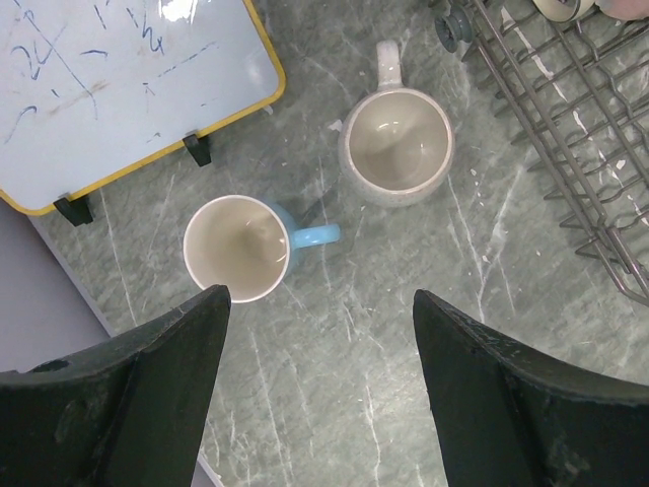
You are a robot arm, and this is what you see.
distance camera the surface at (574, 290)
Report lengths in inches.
14.6 in
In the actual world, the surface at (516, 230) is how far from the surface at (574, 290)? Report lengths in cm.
7.9 cm
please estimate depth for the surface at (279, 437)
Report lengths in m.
0.424 m
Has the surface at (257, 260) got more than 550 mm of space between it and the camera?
No
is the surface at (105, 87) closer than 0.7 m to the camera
Yes
